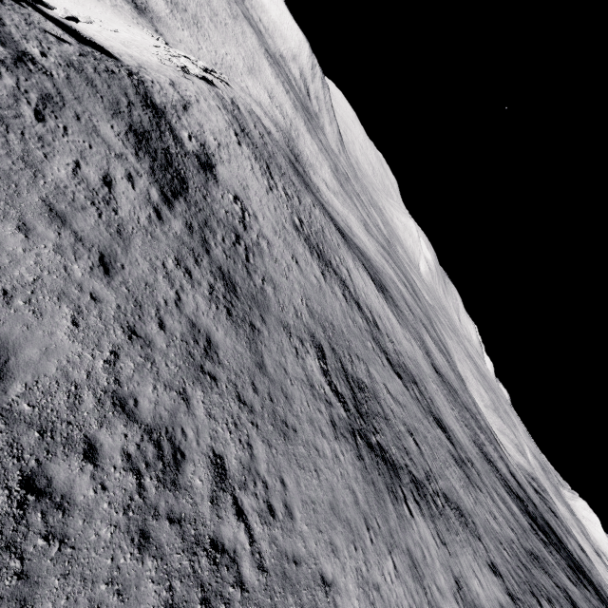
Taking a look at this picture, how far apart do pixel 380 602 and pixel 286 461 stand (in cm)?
559

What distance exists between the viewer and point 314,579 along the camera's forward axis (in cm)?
877

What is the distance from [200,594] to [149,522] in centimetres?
183

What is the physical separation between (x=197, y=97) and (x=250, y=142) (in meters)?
6.44

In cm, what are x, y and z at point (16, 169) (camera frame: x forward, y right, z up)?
(839, -793, 371)

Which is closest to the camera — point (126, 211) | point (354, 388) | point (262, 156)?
point (126, 211)

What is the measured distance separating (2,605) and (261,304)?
12.2 meters

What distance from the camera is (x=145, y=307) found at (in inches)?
372

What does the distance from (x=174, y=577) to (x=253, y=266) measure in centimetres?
1324

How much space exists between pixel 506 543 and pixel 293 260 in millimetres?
30271

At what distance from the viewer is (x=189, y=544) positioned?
6.70 metres

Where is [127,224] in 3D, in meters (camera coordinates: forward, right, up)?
(10.77, -6.25, 2.81)

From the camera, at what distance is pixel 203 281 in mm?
12641

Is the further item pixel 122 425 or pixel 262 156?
pixel 262 156

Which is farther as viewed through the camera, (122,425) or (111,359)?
(111,359)

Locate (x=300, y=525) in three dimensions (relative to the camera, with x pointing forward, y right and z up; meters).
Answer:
(9.43, -0.10, -6.88)

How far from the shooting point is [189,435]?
27.0ft

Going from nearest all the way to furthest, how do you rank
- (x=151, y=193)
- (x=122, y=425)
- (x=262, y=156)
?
(x=122, y=425), (x=151, y=193), (x=262, y=156)

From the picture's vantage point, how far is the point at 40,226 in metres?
8.07

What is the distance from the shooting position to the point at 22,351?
20.6 ft

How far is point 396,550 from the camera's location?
12641mm

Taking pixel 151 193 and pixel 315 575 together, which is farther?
pixel 151 193

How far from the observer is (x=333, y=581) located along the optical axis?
9234 millimetres
